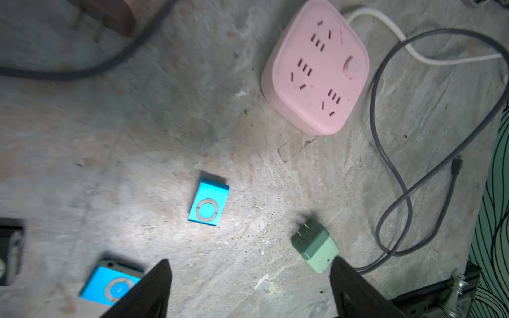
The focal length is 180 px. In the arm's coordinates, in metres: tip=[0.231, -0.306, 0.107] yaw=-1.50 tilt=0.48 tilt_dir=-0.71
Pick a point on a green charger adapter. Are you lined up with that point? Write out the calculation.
Green charger adapter: at (313, 243)
Going straight down, the gripper lands at: (221, 205)
Gap right in the image: about 0.102 m
Gap up in the image: about -0.050 m
Image right, in the arm's axes = (cos(yaw), sin(yaw)) = (cos(-1.50), sin(-1.50)) = (0.071, -0.997)
Image up, in the arm's axes = (-sin(yaw), cos(yaw)) = (0.997, 0.071)
Move = gap right * image right + gap up * image up = 0.102 * (0.071, -0.997) + (-0.050) * (0.997, 0.071) = (-0.043, -0.105) m
New position = tip + move = (0.231, -0.306) + (-0.043, -0.105) = (0.188, -0.411) m
Distance to move = sqrt((-0.043)^2 + (-0.105)^2) = 0.113 m
Lined up (within 0.02 m)? 0.113 >= 0.02, so no
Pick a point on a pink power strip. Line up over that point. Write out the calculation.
Pink power strip: at (317, 67)
Going straight down, the gripper lands at: (221, 205)
Gap right in the image: about 0.089 m
Gap up in the image: about 0.123 m
Image right, in the arm's axes = (cos(yaw), sin(yaw)) = (cos(-1.50), sin(-1.50)) = (0.071, -0.997)
Image up, in the arm's axes = (-sin(yaw), cos(yaw)) = (0.997, 0.071)
Move = gap right * image right + gap up * image up = 0.089 * (0.071, -0.997) + 0.123 * (0.997, 0.071) = (0.129, -0.080) m
New position = tip + move = (0.231, -0.306) + (0.129, -0.080) = (0.360, -0.386) m
Distance to move = sqrt(0.129^2 + (-0.080)^2) = 0.152 m
Lined up already (within 0.02 m)? 0.152 >= 0.02, so no
